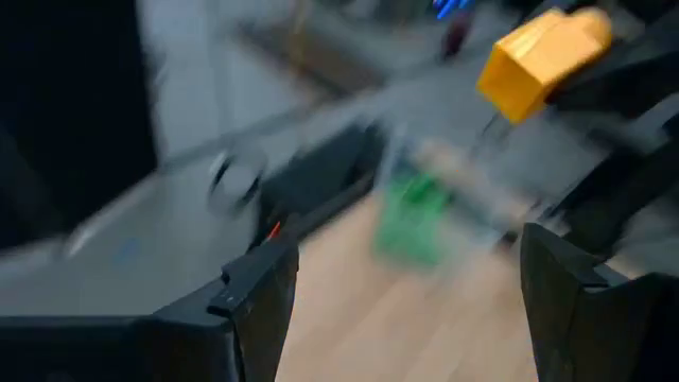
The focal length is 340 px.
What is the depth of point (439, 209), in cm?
68.4
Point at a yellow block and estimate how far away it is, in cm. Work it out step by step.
Pixel: (559, 40)
Edge pixels: (520, 27), (565, 77)
Span in the image = √((565 − 520)² + (77 − 27)²) = 67 px
Actual span ≈ 3.4 cm
Depth = focal length × actual span / span in the image = 340 × 3.4 / 67 = 17.3 cm
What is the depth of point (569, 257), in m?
0.081
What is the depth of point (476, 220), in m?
0.715
